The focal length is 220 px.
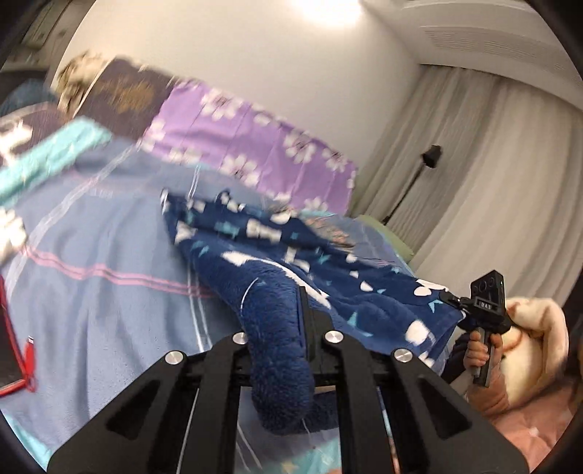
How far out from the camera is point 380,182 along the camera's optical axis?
179.2 cm

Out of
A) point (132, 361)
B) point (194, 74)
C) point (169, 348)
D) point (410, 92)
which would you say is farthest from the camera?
point (410, 92)

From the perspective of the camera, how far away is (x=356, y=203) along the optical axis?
1921mm

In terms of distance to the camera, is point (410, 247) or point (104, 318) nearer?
point (104, 318)

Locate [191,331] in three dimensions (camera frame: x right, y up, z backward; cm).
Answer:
(-12.3, -11.7, -24.6)

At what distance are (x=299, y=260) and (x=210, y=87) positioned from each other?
127.9 centimetres

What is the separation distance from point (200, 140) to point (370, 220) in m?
1.289

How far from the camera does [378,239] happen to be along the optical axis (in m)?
1.240

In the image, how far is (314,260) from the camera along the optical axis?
0.433m

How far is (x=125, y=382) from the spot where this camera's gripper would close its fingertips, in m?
0.193

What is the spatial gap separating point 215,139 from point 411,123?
165.2cm

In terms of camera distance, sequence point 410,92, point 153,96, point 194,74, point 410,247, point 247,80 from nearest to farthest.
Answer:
point 153,96 → point 194,74 → point 247,80 → point 410,247 → point 410,92

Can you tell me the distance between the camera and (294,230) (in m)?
0.495

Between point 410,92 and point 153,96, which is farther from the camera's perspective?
point 410,92

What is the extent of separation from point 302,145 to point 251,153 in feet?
1.258

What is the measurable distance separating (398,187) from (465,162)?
0.622 m

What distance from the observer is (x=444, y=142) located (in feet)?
4.378

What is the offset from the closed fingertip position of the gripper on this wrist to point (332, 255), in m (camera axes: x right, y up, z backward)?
(0.088, -0.001, -0.319)

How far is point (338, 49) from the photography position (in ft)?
4.145

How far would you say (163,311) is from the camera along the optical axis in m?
0.247

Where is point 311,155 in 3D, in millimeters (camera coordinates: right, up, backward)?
(156, 573, -1484)

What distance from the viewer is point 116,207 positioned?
0.373 meters

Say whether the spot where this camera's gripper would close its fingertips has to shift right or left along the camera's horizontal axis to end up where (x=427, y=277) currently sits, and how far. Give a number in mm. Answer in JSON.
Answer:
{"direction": "right", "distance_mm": 892}

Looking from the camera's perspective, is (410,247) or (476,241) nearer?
(476,241)

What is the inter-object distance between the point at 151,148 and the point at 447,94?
2295mm

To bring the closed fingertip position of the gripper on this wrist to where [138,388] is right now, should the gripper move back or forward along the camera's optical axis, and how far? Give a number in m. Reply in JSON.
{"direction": "back", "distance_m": 0.083}

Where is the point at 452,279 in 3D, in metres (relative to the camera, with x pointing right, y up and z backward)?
(1.001, -0.257, -1.094)
